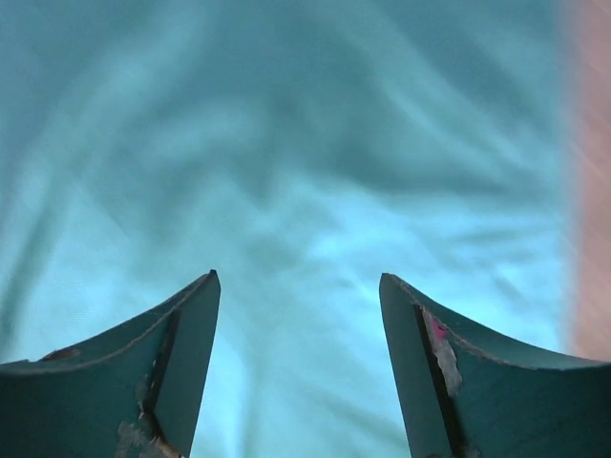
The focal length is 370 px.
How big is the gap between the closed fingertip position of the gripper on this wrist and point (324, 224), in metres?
0.050

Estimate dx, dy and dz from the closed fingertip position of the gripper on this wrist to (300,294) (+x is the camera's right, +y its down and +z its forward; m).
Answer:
(0.000, 0.015, 0.060)

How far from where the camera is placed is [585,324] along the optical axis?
0.211 meters

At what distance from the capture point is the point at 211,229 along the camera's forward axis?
19.4 centimetres

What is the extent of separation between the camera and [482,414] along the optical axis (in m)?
0.065

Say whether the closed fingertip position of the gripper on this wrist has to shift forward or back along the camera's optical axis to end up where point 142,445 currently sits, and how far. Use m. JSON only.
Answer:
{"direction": "back", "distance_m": 0.071}

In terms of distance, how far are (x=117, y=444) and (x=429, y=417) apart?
0.232 ft

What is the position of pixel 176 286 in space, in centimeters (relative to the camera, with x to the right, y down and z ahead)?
(-7.2, 3.2, 21.0)

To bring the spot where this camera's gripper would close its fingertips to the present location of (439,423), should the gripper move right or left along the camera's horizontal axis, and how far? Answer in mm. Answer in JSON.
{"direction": "right", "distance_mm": 34}

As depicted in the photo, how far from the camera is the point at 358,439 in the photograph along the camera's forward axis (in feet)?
0.844

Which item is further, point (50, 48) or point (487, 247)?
point (487, 247)

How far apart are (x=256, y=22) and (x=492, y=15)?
0.097 m

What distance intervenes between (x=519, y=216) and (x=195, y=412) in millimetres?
171

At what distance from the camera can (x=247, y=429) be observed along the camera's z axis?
25.7cm

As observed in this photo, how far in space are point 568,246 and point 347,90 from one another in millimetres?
140

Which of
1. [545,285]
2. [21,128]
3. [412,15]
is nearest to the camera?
[412,15]

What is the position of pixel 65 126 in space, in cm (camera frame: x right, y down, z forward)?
(-11.3, -4.9, 17.5)

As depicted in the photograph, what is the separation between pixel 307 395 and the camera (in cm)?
24.1

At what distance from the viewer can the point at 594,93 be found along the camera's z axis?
0.161 metres

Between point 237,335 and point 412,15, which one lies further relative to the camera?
point 237,335

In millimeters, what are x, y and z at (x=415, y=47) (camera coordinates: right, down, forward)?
(47, -77, 156)

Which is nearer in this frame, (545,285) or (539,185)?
(539,185)

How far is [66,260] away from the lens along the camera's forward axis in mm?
205

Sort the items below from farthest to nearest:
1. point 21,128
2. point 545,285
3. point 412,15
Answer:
point 545,285, point 21,128, point 412,15

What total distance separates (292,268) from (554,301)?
14.7 cm

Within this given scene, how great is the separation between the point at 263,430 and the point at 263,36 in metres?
0.243

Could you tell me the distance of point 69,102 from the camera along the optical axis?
0.170 m
